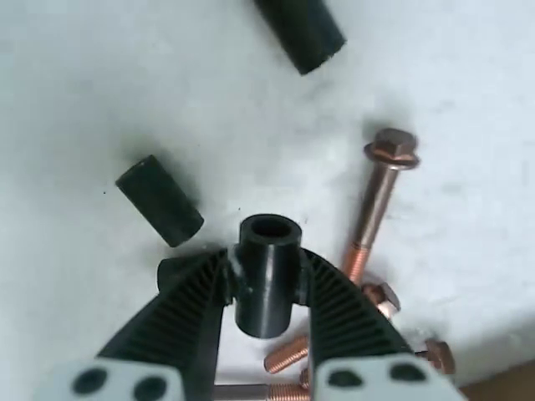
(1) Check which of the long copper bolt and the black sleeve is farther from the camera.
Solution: the long copper bolt
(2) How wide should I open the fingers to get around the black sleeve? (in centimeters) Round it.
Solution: around 2 centimeters
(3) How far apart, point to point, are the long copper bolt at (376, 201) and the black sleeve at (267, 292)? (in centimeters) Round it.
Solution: around 6 centimeters
